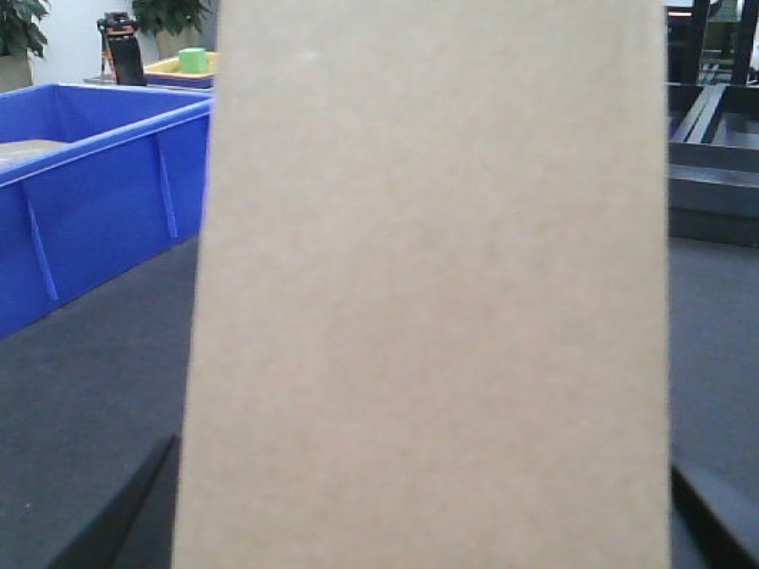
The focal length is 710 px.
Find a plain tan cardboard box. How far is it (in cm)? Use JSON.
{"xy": [427, 439], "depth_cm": 7.4}
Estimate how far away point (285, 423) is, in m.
0.076
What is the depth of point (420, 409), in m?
0.074
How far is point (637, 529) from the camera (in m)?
0.072
